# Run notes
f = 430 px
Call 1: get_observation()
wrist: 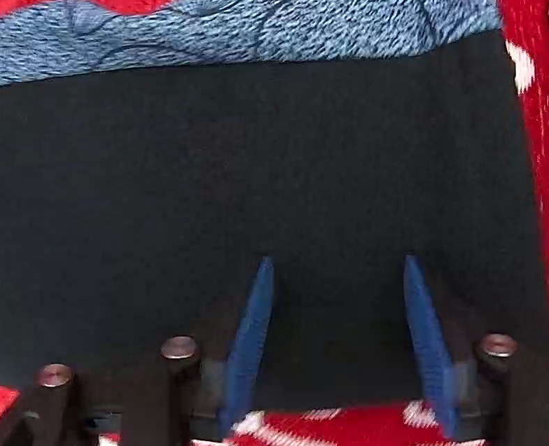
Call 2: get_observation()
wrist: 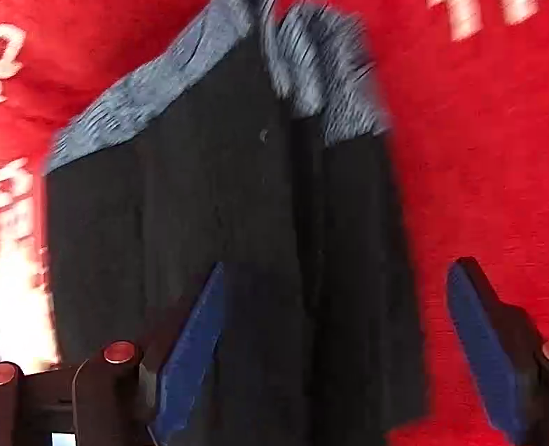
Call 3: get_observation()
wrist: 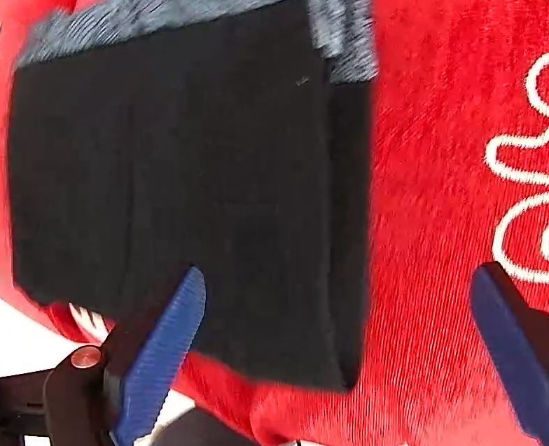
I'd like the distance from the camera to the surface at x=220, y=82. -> ~17.0cm
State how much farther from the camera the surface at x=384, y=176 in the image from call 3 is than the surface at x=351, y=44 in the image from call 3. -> ~5.5cm
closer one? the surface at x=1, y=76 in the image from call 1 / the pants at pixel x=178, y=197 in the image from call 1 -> the pants at pixel x=178, y=197 in the image from call 1
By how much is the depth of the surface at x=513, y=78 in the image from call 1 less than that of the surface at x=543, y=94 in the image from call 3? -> 4.4cm
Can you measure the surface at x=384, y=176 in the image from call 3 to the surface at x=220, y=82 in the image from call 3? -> ~9.3cm
